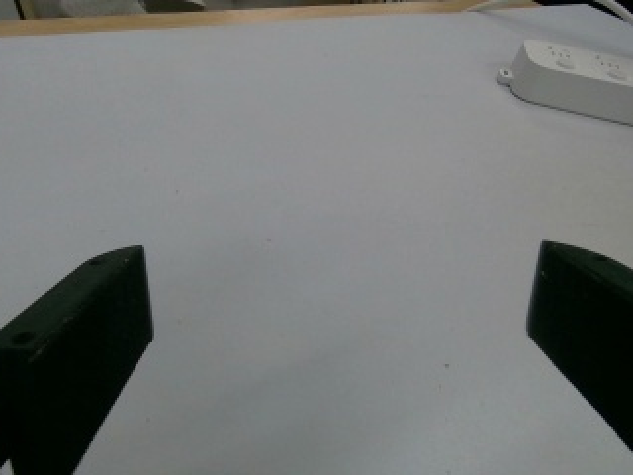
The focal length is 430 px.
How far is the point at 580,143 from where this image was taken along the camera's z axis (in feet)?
1.088

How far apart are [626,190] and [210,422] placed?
29.8cm

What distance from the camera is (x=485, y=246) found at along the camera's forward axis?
0.235 meters

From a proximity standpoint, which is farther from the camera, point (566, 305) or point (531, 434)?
point (531, 434)

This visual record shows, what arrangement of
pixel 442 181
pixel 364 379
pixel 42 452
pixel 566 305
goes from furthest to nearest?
pixel 442 181 > pixel 364 379 > pixel 566 305 > pixel 42 452

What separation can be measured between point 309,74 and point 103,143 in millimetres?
173

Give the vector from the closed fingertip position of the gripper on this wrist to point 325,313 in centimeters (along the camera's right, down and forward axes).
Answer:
(-0.1, 2.7, 7.6)

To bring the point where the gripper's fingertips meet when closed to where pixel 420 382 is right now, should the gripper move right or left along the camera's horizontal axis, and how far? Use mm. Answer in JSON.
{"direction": "right", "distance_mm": 37}

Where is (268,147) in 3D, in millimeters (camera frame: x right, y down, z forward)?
(-31, -57, 268)

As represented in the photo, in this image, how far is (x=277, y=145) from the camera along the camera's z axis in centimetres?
27.2

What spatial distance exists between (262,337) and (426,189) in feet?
0.468

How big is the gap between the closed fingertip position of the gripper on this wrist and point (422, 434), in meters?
0.087

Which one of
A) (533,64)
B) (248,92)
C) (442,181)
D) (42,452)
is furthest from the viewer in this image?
(533,64)

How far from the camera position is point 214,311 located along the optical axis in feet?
0.595

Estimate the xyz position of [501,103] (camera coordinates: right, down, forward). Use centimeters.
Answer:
(15.1, -11.0, 35.9)

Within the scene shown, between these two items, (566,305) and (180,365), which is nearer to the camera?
(566,305)

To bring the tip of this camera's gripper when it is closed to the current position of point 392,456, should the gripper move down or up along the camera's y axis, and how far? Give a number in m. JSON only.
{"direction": "down", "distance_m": 0.070}

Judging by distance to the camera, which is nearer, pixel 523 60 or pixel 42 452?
pixel 42 452

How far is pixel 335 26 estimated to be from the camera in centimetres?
42.9

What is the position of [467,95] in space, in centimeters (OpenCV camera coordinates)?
(12.5, -11.7, 36.0)

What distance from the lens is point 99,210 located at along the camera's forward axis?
0.212 m

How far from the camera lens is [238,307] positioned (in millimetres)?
185

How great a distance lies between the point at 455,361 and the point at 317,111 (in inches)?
7.76

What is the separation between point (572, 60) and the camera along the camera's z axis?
362mm

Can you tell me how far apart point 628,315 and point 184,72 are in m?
0.322

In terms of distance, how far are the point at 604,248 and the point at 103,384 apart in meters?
0.266

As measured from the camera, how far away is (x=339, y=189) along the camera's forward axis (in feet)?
0.823
